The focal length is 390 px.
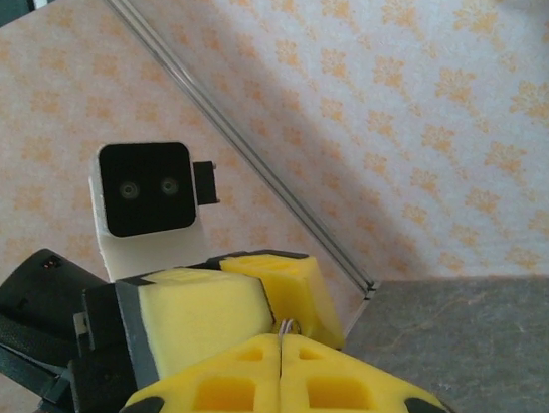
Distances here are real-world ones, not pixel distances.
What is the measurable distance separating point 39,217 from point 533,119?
0.80m

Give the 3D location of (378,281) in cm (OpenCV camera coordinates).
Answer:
(25.9, 18.6, 97.0)

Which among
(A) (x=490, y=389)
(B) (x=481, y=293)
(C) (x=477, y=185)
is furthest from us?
(B) (x=481, y=293)

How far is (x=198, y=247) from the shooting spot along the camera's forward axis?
186 millimetres

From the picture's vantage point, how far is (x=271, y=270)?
128 millimetres

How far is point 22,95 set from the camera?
0.75 meters

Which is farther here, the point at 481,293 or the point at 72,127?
the point at 72,127

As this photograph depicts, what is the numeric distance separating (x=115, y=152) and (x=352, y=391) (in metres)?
0.14

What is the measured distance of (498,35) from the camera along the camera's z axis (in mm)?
433

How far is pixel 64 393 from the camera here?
229 mm

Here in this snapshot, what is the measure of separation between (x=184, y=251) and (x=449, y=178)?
1.775 ft

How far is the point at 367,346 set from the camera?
0.79 meters

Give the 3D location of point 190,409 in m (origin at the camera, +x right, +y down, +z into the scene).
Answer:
(-0.013, 0.032, 0.063)

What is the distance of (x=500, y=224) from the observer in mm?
611

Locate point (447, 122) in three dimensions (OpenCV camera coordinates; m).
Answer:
(0.247, -0.119, 0.550)

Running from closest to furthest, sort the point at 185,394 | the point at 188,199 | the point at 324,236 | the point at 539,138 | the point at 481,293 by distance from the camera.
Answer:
1. the point at 185,394
2. the point at 188,199
3. the point at 539,138
4. the point at 481,293
5. the point at 324,236

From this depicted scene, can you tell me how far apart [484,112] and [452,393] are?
1.317 ft

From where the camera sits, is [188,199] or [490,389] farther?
[490,389]

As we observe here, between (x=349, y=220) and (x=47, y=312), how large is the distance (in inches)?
28.74

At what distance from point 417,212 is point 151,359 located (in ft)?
2.21

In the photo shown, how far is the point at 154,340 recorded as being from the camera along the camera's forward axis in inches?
4.33

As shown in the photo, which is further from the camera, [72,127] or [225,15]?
[72,127]

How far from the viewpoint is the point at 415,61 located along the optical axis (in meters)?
0.52
